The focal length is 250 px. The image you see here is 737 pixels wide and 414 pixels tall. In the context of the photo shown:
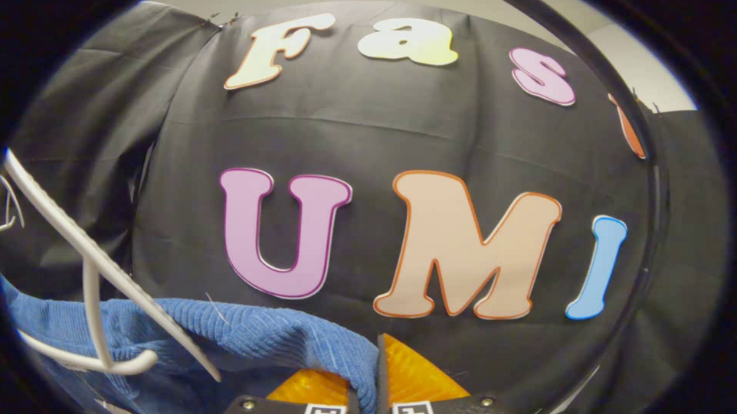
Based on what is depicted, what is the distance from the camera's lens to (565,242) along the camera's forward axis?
0.395 m

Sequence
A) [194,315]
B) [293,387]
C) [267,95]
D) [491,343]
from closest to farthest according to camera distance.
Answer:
[293,387], [194,315], [491,343], [267,95]

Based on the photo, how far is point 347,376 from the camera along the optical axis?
77mm

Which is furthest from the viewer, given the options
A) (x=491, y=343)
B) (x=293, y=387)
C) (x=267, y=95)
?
(x=267, y=95)

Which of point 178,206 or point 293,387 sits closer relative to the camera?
point 293,387

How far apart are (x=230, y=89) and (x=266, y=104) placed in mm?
163

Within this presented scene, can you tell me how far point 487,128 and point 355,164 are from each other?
10.83 inches

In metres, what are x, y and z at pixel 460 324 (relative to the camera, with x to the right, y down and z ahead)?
(0.188, 0.263, 0.413)

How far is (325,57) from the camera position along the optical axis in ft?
1.581

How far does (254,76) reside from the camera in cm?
49.3

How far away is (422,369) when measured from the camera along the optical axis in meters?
0.086

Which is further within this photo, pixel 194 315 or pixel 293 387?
pixel 194 315

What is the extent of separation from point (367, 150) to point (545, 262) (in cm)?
43.8

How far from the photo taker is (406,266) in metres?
0.407

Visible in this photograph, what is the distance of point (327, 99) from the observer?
45.5 cm

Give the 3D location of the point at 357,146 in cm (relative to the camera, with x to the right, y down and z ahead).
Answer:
(-1.9, -12.4, 42.9)

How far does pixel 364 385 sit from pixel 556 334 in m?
0.643

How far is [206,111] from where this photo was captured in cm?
49.1

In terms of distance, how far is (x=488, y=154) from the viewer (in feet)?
1.374

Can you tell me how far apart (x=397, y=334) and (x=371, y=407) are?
1.339ft

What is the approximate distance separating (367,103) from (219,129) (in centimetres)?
34.4

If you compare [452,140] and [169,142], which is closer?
[452,140]

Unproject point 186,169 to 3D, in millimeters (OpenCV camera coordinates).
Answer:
(-438, -121, 470)
